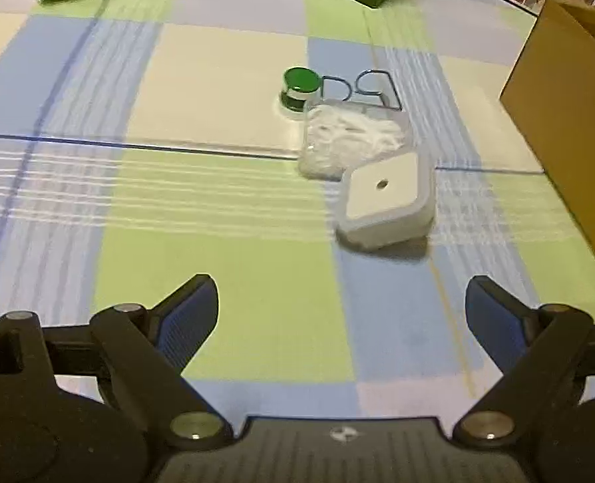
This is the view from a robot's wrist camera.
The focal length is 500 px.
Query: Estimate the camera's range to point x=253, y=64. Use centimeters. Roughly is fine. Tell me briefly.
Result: The camera is separated from point x=253, y=64 by 43cm.
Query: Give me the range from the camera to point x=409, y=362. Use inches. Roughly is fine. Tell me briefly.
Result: The camera is separated from point x=409, y=362 by 11in.
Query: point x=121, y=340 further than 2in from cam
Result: Yes
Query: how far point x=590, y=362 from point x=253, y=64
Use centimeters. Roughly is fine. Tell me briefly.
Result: The Euclidean distance from point x=590, y=362 to point x=253, y=64 measures 40cm.
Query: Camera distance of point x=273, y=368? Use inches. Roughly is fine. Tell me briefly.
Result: In this image, the depth of point x=273, y=368 is roughly 11in.
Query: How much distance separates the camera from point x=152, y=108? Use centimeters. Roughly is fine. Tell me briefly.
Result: Point x=152, y=108 has a depth from the camera of 37cm.
